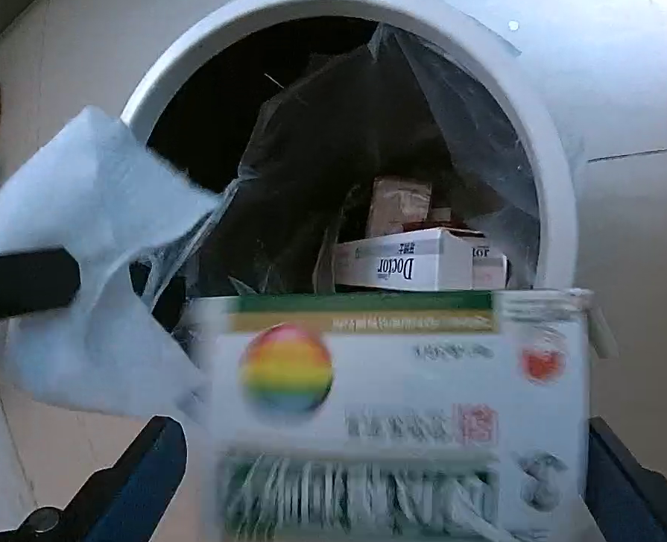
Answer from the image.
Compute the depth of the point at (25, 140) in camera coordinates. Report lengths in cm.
57.5 centimeters
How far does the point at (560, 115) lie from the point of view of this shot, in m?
0.338 meters
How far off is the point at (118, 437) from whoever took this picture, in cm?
53.9 centimeters
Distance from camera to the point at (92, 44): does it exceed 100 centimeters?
no
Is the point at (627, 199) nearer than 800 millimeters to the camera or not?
yes
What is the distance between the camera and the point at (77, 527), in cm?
6.3 centimeters
